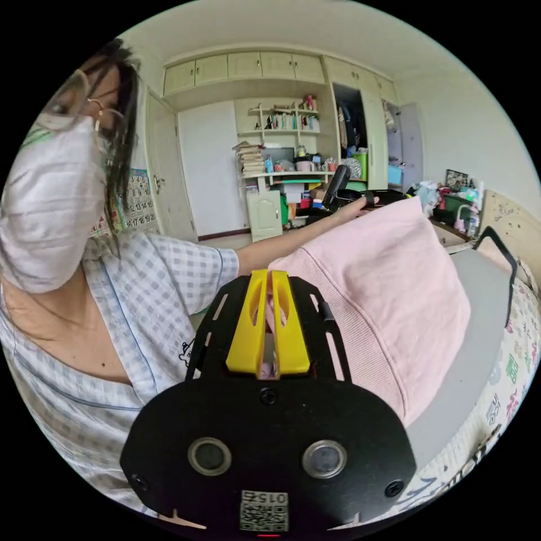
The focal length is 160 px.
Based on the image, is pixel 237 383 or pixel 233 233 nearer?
pixel 237 383

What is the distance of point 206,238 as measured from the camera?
8.268 ft

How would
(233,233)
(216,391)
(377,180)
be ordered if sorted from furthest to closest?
(233,233), (377,180), (216,391)

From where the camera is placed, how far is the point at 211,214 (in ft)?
7.68

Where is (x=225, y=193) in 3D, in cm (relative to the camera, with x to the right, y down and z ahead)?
(-71.4, -121.8, 220.5)

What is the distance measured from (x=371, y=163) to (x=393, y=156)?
30.85 inches

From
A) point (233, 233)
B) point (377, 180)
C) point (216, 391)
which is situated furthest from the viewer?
point (233, 233)

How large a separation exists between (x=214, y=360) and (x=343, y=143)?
245.8cm

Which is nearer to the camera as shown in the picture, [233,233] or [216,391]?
[216,391]

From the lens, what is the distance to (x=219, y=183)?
6.960 feet

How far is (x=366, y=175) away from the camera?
1.74 meters

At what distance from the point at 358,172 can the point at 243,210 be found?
1807mm

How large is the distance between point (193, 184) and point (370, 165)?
2.61 meters

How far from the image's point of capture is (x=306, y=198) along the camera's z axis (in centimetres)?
218.0

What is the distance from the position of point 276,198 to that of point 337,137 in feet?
3.82

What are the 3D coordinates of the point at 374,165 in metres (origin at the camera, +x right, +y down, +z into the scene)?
(1.434, -1.477, 1.612)

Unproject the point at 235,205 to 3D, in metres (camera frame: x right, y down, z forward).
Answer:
(-0.570, -1.049, 2.330)

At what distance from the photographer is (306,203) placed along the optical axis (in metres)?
2.20

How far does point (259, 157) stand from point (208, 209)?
117.4 cm

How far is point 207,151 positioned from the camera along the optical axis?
1832mm

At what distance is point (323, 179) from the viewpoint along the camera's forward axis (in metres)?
1.86

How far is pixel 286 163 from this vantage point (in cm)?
181.7

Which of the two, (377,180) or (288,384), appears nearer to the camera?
(288,384)
